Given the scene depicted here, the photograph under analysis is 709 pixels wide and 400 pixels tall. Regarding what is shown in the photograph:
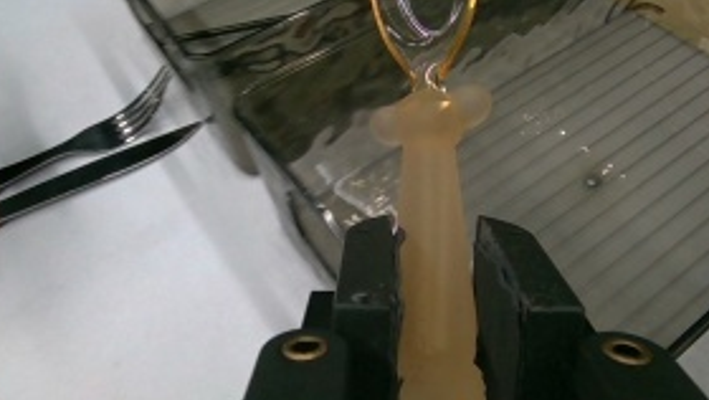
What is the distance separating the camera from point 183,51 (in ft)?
0.72

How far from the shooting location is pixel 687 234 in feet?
0.76

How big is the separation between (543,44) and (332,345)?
0.27 meters

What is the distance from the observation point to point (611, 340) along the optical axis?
0.222ft

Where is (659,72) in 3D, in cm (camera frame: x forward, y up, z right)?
(28.9, 6.9, 16.4)

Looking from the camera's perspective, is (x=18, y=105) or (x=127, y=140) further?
(x=18, y=105)

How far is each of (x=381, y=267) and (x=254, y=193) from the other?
0.20 meters

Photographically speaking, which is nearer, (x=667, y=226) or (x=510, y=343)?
(x=510, y=343)

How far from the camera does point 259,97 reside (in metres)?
0.20

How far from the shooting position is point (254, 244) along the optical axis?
0.833 ft

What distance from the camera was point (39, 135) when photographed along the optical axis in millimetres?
311

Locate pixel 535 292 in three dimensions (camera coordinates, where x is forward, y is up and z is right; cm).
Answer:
(7.3, -1.2, 2.4)

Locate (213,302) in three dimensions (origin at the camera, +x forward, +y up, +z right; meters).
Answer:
(0.239, -0.044, -0.060)

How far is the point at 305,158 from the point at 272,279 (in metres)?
0.07

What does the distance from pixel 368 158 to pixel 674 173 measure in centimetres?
14.5

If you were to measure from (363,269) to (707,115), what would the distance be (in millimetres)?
261

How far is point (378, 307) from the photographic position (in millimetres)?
72

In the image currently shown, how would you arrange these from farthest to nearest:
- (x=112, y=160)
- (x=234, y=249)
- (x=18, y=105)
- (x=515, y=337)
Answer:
(x=18, y=105) → (x=112, y=160) → (x=234, y=249) → (x=515, y=337)

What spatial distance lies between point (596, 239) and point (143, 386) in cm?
19.9

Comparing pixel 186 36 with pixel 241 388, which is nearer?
pixel 241 388

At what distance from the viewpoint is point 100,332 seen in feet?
0.78

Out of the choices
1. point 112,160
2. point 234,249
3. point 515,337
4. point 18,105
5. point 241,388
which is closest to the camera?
point 515,337

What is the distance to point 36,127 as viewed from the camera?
0.32 meters
